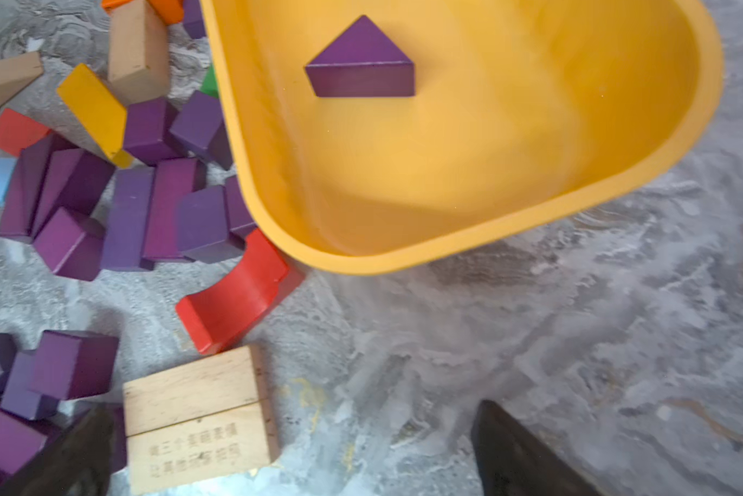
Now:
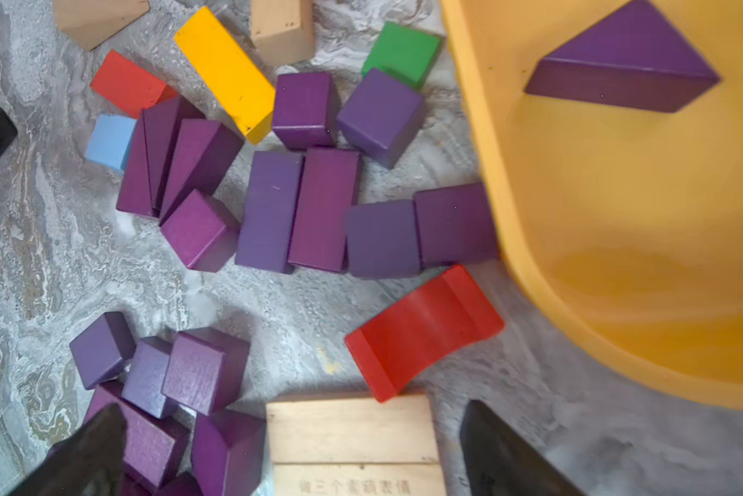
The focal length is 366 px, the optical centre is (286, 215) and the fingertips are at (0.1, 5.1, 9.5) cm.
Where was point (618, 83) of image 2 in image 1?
[361, 78]
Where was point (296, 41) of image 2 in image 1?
[146, 79]
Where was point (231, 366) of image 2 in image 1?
[96, 357]
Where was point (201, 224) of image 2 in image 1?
[65, 235]
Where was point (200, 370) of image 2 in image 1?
[58, 361]
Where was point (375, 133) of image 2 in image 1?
[195, 137]
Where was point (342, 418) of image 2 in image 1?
[183, 381]
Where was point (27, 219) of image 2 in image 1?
out of view
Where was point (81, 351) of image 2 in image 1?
out of view
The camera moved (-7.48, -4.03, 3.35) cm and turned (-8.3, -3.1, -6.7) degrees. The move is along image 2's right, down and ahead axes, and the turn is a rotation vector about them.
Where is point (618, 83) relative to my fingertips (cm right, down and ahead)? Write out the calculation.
Match in image 1: (361, 78)
Lens distortion: small
Without the rotation = (361, 78) rotated by (8.3, 3.1, 6.7) degrees = (408, 23)
Disparity in x = 408 - 618 = -210 px
Pixels from centre = 408 - 286 = 122 px
Depth = (focal length * move right - pixels from centre * move ahead) / disparity = (366 * (-7.48) - 122 * 3.35) / (-210) = (-2737.68 - 408.7) / (-210) = -3146.38 / (-210) = 15.0 cm
Right of the camera ≈ 13.6 cm
Down from the camera ≈ -5.0 cm
From the fingertips = (right, down, depth) - fingertips = (13.6, -5.0, 15.0) - (0.1, 5.1, 9.5) = (13.5, -10.1, 5.5) cm
Between the fingers? no
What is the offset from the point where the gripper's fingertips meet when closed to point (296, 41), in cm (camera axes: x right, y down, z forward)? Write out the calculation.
Match in image 1: (146, 79)
Lens distortion: small
Without the rotation = (146, 79) rotated by (8.3, 3.1, 6.7) degrees = (180, 3)
Disparity in x = 180 - 296 = -116 px
Pixels from centre = 180 - 286 = -106 px
Depth = (focal length * move right - pixels from centre * move ahead) / disparity = (366 * (-7.48) - (-106) * 3.35) / (-116) = (-2737.68 - (-355.1)) / (-116) = -2382.58 / (-116) = 20.5 cm
Right of the camera ≈ 0.5 cm
Down from the camera ≈ -9.1 cm
From the fingertips = (right, down, depth) - fingertips = (0.5, -9.1, 20.5) - (0.1, 5.1, 9.5) = (0.4, -14.2, 11.0) cm
Between the fingers? no
